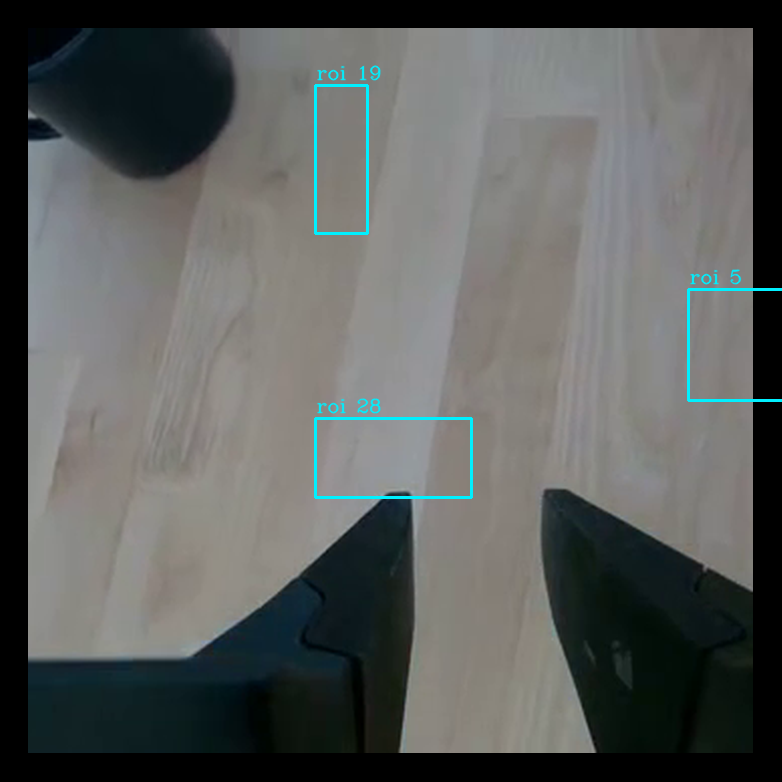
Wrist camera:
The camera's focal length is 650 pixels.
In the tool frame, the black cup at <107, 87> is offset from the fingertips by 139 mm to the left, 85 mm up and 203 mm forward.
